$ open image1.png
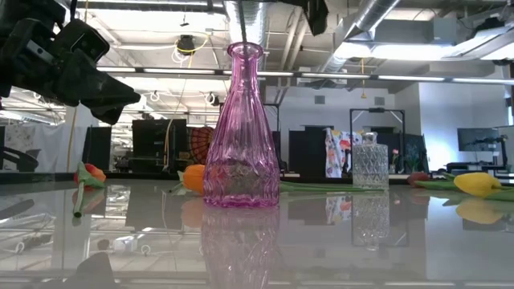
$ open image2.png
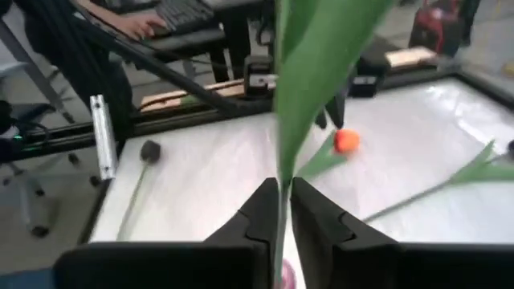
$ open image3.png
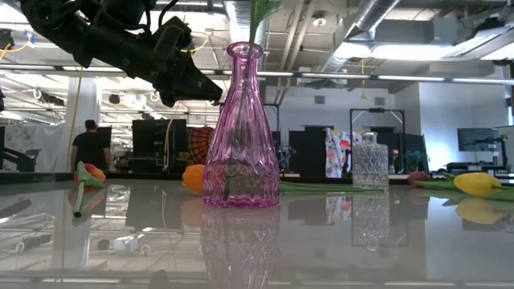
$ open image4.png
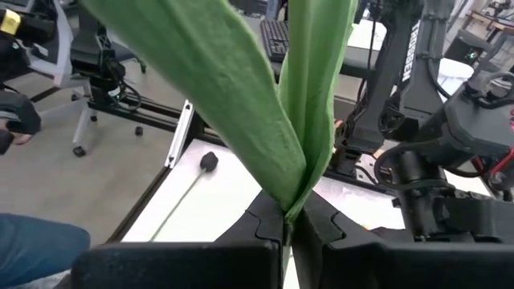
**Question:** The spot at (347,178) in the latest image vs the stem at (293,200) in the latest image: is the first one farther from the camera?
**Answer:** Yep.

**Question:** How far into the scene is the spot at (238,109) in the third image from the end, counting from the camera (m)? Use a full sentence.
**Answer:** The spot at (238,109) in the third image from the end is at a depth of 0.554 meters.

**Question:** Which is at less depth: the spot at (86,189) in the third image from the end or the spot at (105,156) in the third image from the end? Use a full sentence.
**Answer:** Of the spot at (86,189) in the third image from the end and the spot at (105,156) in the third image from the end, nearest the camera position is the spot at (105,156) in the third image from the end.

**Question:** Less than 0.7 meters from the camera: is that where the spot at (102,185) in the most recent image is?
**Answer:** Nope.

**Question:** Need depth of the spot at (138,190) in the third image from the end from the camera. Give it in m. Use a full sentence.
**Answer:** The camera sees the spot at (138,190) in the third image from the end at a depth of 0.430 meters.

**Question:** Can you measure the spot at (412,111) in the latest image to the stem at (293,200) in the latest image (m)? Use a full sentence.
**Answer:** The stem at (293,200) in the latest image lies at a distance from the spot at (412,111) in the latest image of about 0.332 meters.

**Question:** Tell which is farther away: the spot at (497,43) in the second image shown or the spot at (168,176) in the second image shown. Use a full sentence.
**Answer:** Of the spot at (497,43) in the second image shown and the spot at (168,176) in the second image shown, the one with the larger depth is the spot at (497,43) in the second image shown.

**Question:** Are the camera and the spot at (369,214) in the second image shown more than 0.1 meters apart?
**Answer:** Yep.

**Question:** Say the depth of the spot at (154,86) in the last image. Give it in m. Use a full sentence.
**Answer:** Seen from the camera, the spot at (154,86) in the last image lies at a depth of 2.225 meters.

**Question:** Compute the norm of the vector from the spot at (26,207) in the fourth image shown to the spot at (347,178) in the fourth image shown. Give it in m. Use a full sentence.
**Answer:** A string stretched from the spot at (26,207) in the fourth image shown to the spot at (347,178) in the fourth image shown would measure 1.561 meters.

